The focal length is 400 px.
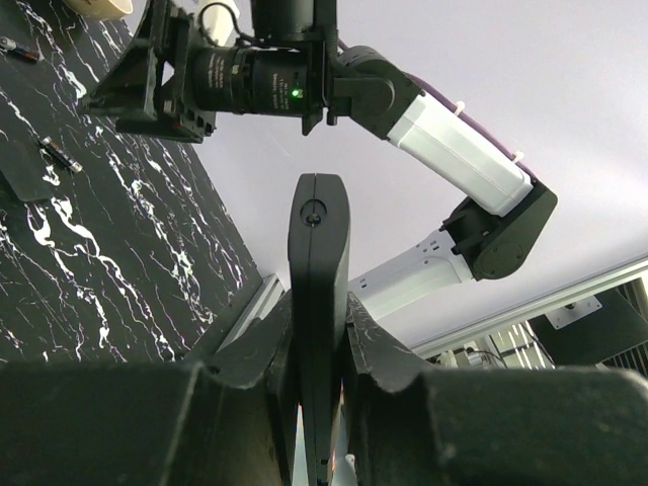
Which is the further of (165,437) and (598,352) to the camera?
(598,352)

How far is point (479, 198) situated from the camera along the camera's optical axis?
432 mm

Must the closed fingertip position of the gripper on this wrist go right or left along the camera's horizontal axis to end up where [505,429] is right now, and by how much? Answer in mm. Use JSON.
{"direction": "right", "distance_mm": 16}

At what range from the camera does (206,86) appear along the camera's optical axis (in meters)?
0.35

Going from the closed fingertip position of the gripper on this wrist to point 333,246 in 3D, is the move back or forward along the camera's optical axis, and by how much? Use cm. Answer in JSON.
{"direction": "back", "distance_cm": 6.5}

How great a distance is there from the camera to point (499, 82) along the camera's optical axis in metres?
0.74

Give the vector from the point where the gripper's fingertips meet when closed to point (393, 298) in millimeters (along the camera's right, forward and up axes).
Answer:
(90, 362, -47)

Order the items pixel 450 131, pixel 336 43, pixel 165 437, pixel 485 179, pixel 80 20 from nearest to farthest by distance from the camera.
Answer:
pixel 165 437
pixel 336 43
pixel 450 131
pixel 485 179
pixel 80 20

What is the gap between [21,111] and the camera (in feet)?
1.25

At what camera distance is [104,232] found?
1.370 ft

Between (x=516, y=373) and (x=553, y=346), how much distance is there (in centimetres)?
105.3

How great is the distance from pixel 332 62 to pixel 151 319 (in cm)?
32.2

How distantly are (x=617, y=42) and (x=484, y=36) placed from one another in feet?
0.77

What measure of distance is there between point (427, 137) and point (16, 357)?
14.97 inches

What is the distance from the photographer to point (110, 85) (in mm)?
343

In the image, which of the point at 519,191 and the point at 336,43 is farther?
the point at 519,191

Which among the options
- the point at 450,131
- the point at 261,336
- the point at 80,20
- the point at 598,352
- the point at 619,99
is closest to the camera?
the point at 261,336

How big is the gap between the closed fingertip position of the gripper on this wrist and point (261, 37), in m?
0.26

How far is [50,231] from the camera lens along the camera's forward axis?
0.35m

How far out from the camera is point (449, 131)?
37.8 centimetres

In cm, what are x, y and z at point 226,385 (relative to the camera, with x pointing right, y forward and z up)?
(-1.1, 4.2, -1.5)

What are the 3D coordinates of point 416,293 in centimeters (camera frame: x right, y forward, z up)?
(11.8, 50.9, -6.0)

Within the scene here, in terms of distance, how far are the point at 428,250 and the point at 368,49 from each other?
0.826 feet

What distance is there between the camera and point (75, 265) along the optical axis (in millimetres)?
362

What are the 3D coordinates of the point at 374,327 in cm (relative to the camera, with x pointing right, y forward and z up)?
(1.3, 10.5, -2.1)

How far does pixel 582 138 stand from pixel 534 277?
0.29m

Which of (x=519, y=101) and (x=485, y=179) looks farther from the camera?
(x=519, y=101)
